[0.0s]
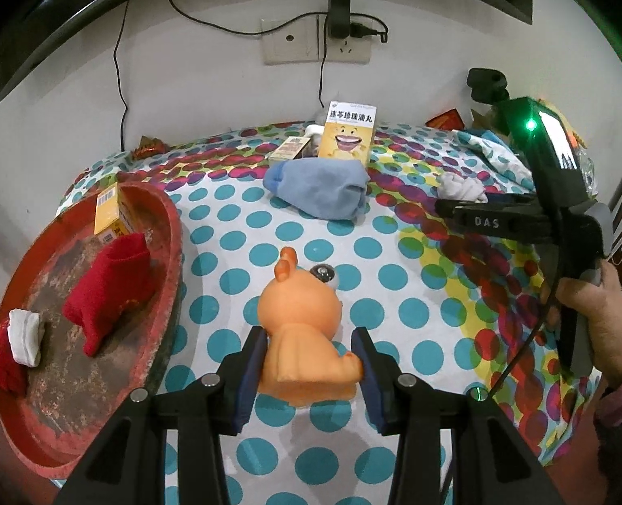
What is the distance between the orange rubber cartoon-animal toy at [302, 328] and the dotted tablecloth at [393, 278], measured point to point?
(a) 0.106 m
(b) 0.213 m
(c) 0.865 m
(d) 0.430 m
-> (a)
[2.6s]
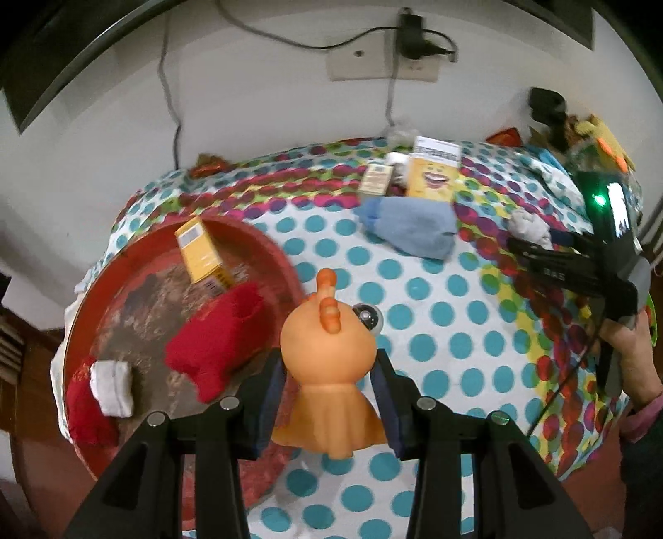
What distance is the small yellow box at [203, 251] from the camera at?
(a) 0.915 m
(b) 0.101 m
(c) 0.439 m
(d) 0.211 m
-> (d)
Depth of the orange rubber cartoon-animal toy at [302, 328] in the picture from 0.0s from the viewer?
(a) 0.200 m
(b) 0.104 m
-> (b)
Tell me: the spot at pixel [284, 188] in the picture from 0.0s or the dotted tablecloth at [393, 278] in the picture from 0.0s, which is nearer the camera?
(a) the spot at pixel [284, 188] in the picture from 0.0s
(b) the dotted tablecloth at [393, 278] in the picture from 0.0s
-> (b)
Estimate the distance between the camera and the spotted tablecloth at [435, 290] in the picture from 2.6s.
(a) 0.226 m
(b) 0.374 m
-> (a)
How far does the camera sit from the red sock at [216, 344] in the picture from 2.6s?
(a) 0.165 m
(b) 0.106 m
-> (a)
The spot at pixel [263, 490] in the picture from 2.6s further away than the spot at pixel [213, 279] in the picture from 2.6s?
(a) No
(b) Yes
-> (a)
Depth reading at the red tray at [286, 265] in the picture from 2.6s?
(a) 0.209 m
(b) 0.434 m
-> (a)
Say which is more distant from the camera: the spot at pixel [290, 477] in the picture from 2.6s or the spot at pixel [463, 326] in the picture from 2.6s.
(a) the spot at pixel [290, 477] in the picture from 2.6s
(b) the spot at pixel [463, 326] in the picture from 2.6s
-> (b)
